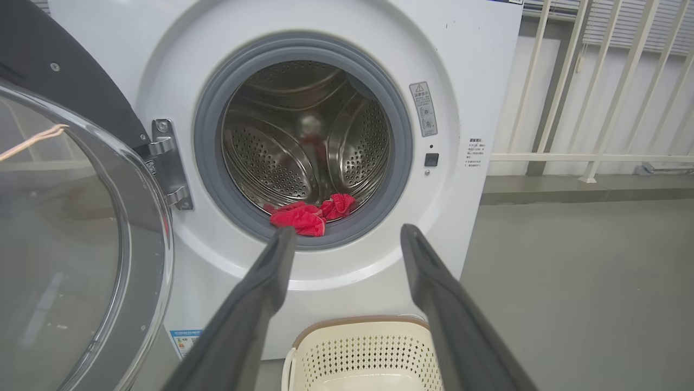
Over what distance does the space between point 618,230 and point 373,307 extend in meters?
1.218

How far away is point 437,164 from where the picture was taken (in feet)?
1.429

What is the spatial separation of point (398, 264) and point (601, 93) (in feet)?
5.469

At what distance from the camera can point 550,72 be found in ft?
4.394

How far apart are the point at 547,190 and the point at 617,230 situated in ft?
1.217

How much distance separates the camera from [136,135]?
0.311 metres

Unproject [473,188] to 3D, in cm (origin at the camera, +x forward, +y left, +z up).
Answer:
(44.1, -21.2, 0.2)

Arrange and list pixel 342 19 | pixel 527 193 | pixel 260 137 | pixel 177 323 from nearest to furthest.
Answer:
pixel 342 19 < pixel 177 323 < pixel 260 137 < pixel 527 193

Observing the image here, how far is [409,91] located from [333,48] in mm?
123

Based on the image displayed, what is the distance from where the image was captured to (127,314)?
0.271 m

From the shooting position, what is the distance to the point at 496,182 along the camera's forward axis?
4.783 feet

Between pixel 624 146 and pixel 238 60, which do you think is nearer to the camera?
pixel 238 60

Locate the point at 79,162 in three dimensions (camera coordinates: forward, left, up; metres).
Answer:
(0.230, 0.240, 0.025)

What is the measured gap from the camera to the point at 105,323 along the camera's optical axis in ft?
0.871

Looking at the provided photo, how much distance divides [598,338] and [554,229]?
0.555 m

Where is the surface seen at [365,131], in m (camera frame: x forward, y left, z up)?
(0.718, -0.053, 0.155)

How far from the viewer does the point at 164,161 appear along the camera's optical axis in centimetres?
36.7

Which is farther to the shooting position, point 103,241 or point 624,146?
point 624,146

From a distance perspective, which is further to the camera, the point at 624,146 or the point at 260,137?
the point at 624,146

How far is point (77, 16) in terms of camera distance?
0.290m

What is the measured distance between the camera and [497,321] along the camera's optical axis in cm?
66.3

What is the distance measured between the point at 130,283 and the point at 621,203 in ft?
6.476

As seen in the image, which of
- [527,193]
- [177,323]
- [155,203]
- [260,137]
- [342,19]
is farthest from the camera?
[527,193]
